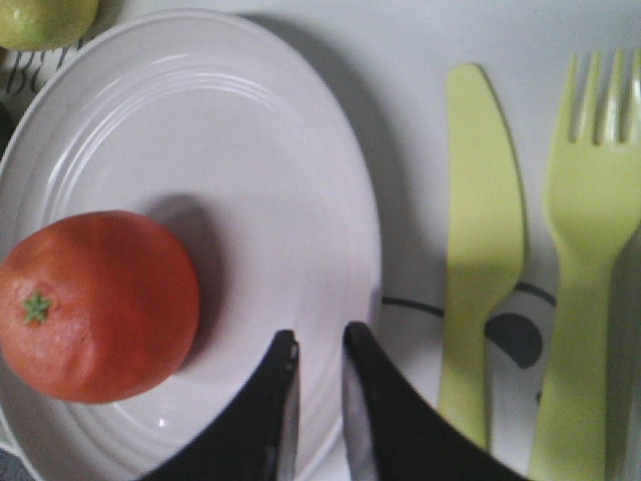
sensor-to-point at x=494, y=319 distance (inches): 5.9
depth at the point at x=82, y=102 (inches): 9.5
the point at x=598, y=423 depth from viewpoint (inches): 5.2
